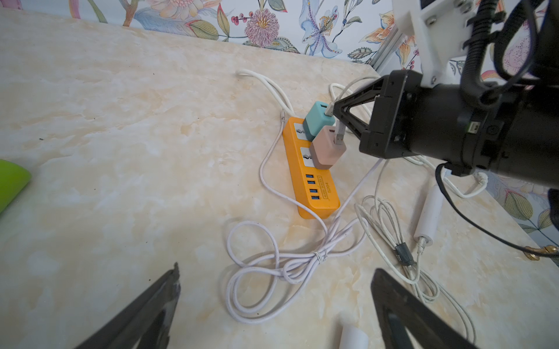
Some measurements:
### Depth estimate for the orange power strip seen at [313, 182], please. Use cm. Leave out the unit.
26.7

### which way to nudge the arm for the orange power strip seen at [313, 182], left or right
right

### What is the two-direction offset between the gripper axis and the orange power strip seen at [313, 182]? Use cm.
5.0 right; 4.7 down

